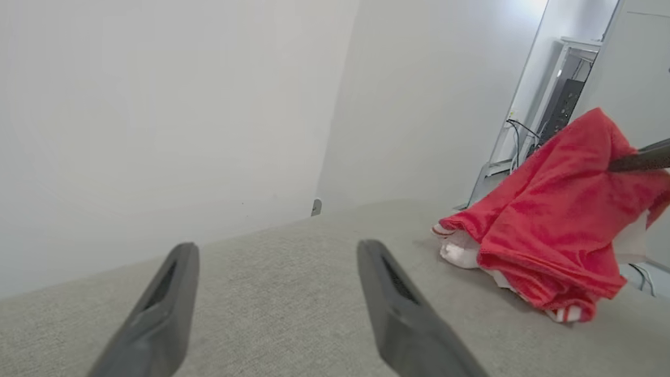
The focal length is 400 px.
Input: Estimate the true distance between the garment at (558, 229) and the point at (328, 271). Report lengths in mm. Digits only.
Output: 222
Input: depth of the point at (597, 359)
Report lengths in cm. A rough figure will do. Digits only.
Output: 29
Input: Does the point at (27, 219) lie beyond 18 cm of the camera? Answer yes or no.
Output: yes
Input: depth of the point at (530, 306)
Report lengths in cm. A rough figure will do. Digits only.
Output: 34
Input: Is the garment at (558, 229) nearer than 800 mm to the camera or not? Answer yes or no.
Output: yes
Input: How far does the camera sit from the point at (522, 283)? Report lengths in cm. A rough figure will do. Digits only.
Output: 36
